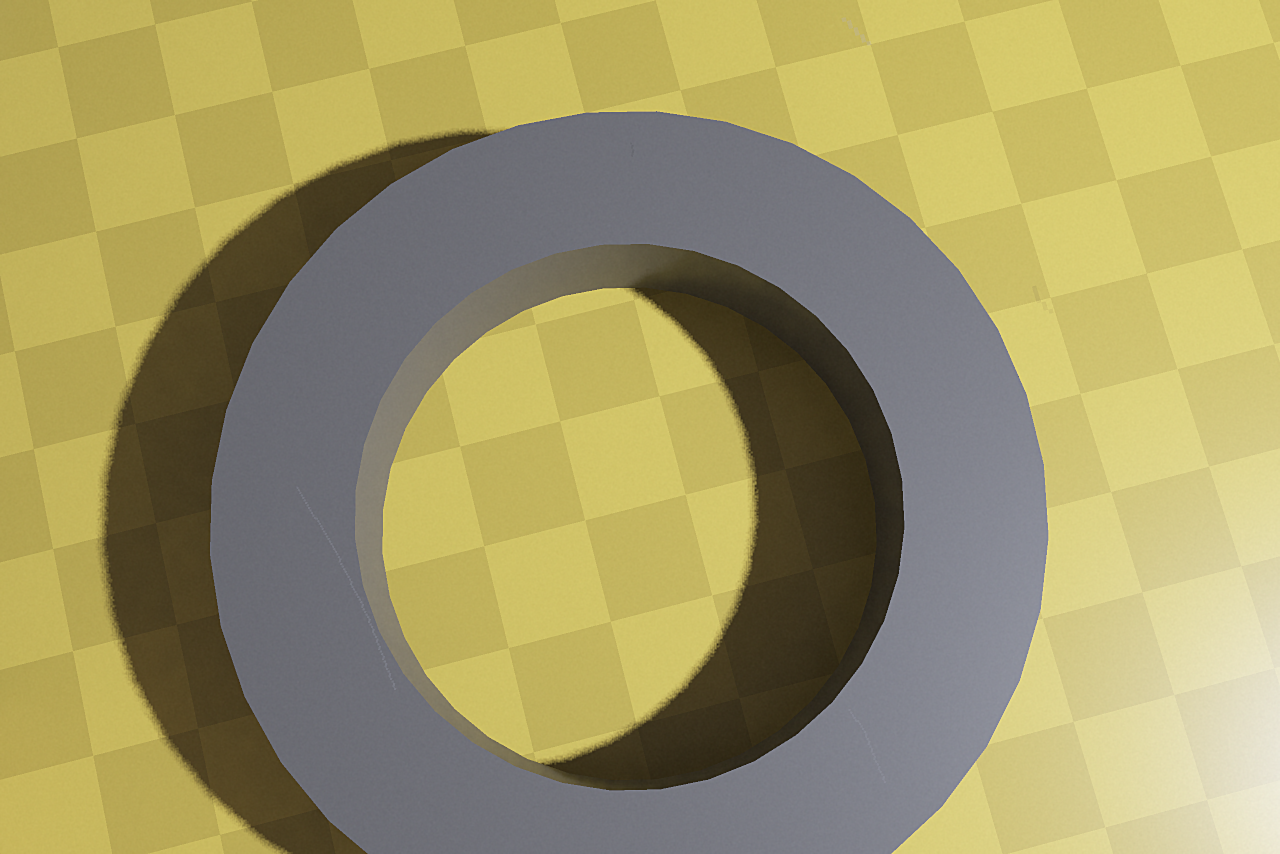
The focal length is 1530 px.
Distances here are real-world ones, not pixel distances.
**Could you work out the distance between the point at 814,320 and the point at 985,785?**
2.9 inches

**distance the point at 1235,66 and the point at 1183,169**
0.8 inches

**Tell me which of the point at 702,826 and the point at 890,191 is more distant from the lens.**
the point at 890,191

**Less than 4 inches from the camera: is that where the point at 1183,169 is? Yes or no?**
no

